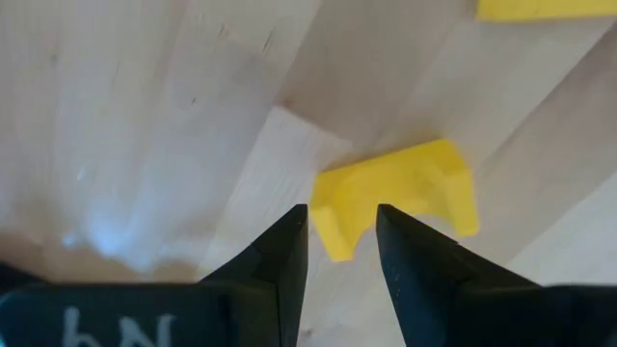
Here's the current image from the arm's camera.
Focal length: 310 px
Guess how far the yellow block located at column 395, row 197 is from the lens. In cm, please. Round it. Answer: 14 centimetres
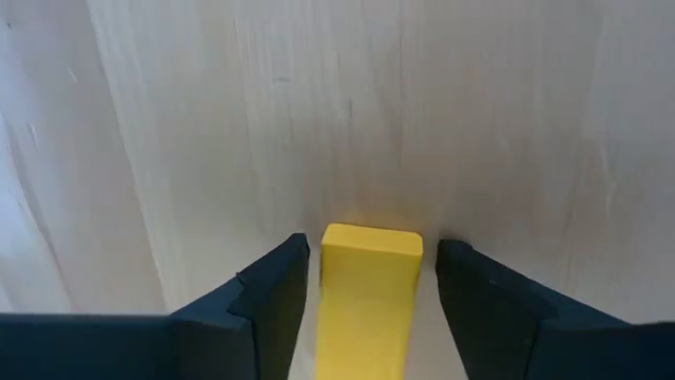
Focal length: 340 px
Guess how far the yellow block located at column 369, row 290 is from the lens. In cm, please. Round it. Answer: 9 centimetres
